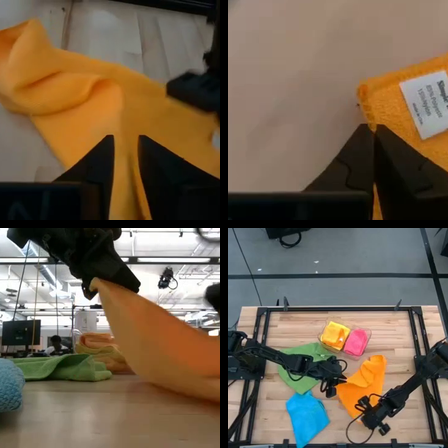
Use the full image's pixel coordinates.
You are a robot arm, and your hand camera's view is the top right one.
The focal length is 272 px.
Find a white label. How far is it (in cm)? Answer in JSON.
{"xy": [432, 106], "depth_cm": 11.9}
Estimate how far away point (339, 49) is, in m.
0.129
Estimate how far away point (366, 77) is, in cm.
12.6
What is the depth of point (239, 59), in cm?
12.9
